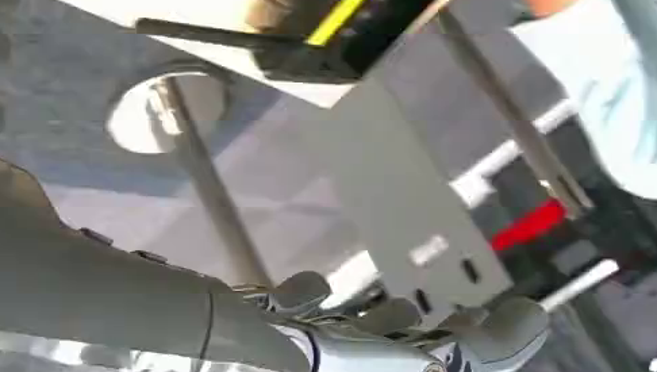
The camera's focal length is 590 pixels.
Prompt: Point column 387, row 248 from point column 350, row 76, distance? I need it in centimeters. Round it.
Response: 54 centimeters

Prompt: Distance from camera: which is greater, point column 417, row 263 or point column 350, row 76?
Response: Point column 417, row 263

Prompt: Depth of point column 346, row 279 from the viewer? I need it in centimeters. Round it.
Response: 338 centimeters

